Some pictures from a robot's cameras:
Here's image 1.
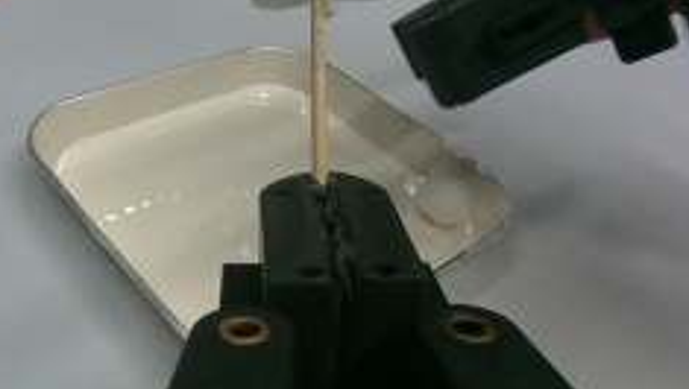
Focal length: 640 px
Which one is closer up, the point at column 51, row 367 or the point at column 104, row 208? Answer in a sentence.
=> Between the point at column 51, row 367 and the point at column 104, row 208, the one that comes first in depth is the point at column 51, row 367.
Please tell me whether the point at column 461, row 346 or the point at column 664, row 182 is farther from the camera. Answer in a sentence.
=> Checking the point at column 461, row 346 against the point at column 664, row 182, the farther from the camera turns out to be the point at column 664, row 182.
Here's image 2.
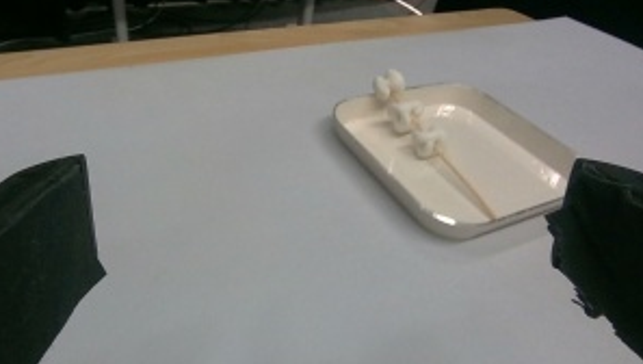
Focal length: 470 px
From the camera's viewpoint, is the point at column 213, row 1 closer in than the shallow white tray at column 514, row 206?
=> No
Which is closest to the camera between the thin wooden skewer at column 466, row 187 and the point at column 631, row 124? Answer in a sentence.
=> When the thin wooden skewer at column 466, row 187 and the point at column 631, row 124 are compared by distance to the camera, the closer is the thin wooden skewer at column 466, row 187.
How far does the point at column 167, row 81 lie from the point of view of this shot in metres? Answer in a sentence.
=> The distance between the lens and the point at column 167, row 81 is 0.397 metres.
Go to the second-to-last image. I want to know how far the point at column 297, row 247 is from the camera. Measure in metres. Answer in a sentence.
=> In camera coordinates, the point at column 297, row 247 has a depth of 0.086 metres.
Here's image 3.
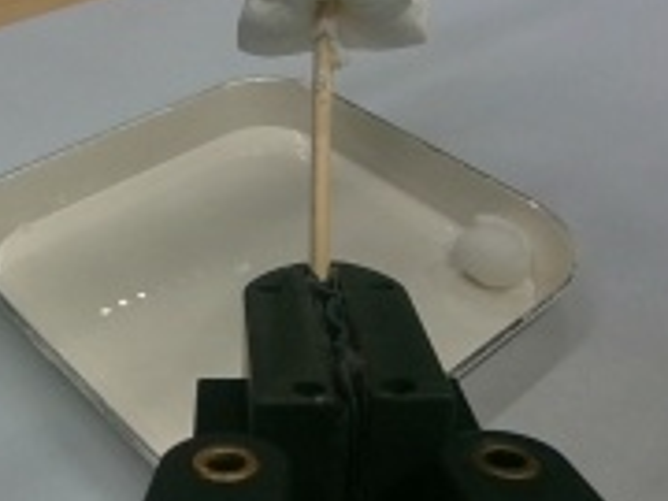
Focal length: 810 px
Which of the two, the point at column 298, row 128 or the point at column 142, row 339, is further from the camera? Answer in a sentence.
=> Of the point at column 298, row 128 and the point at column 142, row 339, the one with the larger depth is the point at column 298, row 128.
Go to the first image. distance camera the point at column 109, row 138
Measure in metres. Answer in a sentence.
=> Relative to the camera, the point at column 109, row 138 sits at a depth of 0.265 metres.
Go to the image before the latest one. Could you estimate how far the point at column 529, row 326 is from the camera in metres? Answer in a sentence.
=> The camera sees the point at column 529, row 326 at a depth of 0.256 metres.
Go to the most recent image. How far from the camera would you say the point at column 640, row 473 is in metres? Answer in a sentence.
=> The camera's distance to the point at column 640, row 473 comes out to 0.212 metres.
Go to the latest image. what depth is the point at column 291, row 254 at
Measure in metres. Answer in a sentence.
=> The scene depth at the point at column 291, row 254 is 0.265 metres.
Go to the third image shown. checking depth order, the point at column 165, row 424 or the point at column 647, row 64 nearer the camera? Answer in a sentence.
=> Of the point at column 165, row 424 and the point at column 647, row 64, nearest the camera position is the point at column 165, row 424.
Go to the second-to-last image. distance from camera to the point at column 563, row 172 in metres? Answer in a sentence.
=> The range from the camera to the point at column 563, row 172 is 0.360 metres.
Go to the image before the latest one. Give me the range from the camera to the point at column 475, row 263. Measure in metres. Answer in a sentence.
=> In camera coordinates, the point at column 475, row 263 has a depth of 0.285 metres.
